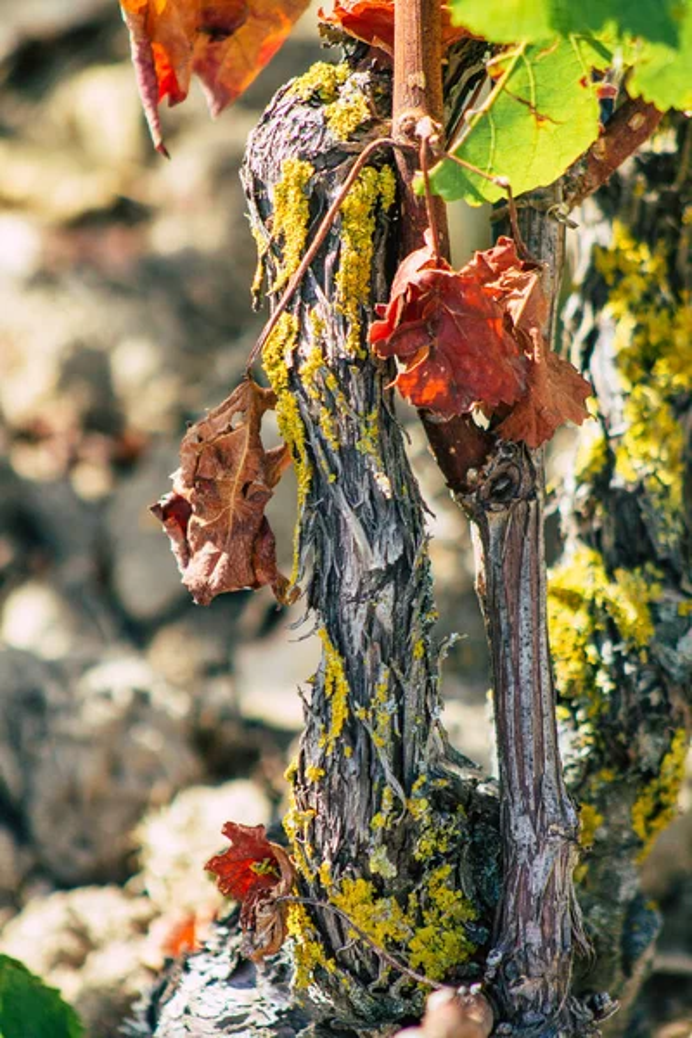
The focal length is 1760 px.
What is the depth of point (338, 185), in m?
0.628
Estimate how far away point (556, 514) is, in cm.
86.4
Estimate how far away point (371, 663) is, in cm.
65.3
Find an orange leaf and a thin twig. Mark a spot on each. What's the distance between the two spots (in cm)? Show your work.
Orange leaf: at (225, 500), depth ≈ 64.5 cm
Thin twig: at (317, 244), depth ≈ 61.0 cm
Offset across the image ≈ 9.5 cm
Depth offset = 64.5 - 61.0 = 3.5 cm
Total distance = √(offset across the image² + depth offset²) = √(9.5² + 3.5²) = 10.1 cm
